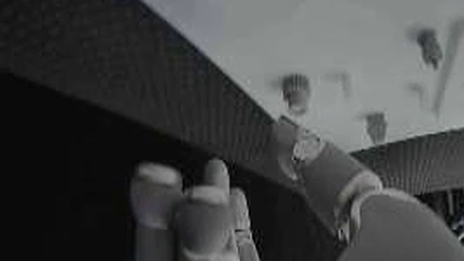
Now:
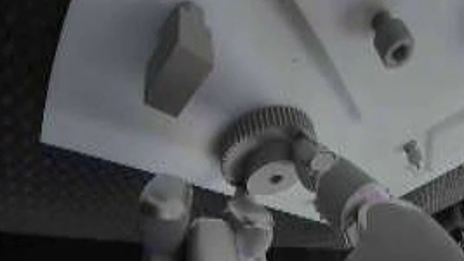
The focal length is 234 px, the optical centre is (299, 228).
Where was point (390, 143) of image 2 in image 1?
[402, 14]
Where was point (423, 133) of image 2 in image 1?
[447, 23]
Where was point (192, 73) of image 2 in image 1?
moved
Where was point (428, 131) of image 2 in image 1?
[454, 24]
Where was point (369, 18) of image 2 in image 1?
moved
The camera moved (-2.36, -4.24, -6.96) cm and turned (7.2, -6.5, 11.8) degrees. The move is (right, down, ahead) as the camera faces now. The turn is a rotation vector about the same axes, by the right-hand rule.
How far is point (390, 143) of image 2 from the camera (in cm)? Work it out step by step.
In image 1: (402, 14)
Lens distortion: too large to triangulate
Depth ≈ 18.6 cm
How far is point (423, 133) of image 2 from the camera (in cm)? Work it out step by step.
In image 1: (447, 23)
Lens distortion: too large to triangulate
Depth ≈ 18.3 cm
